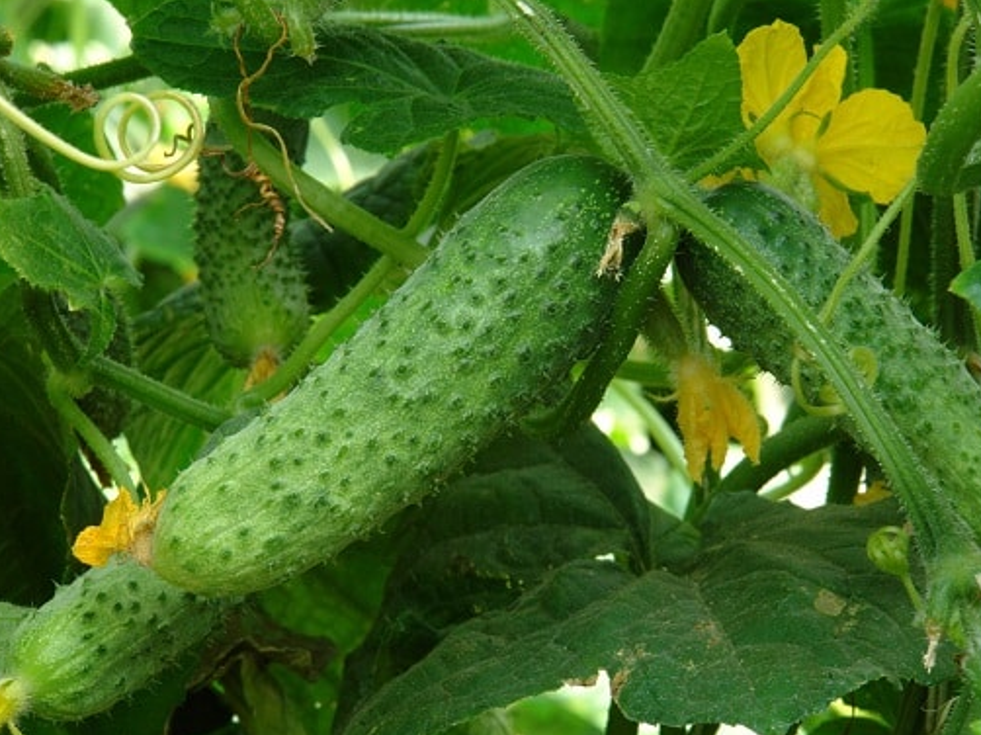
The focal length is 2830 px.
**Can I get the width of the small young cucumber at [405, 388]?**
0.031 m

**The small young cucumber at [405, 388] — real length?**
0.112 m

**Okay, and how long is the yellow cucumber flower at [825, 128]?**
0.046 m

**What's the distance to the yellow cucumber flower at [825, 128] from the camera position?**
0.598 m

**Where along the depth axis is the small young cucumber at [405, 388], counting from the camera?**
0.526 m

